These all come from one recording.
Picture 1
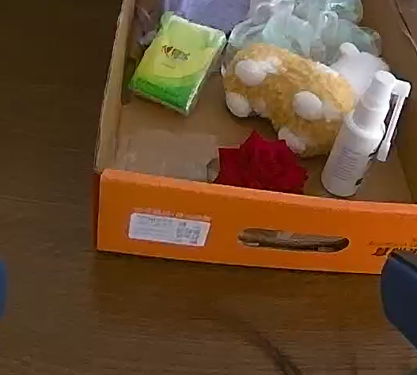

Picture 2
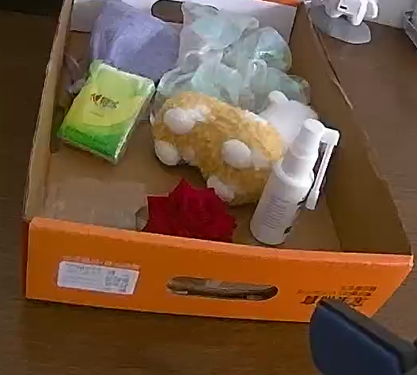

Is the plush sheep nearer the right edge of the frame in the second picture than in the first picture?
no
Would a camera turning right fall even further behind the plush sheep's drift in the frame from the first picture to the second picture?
yes
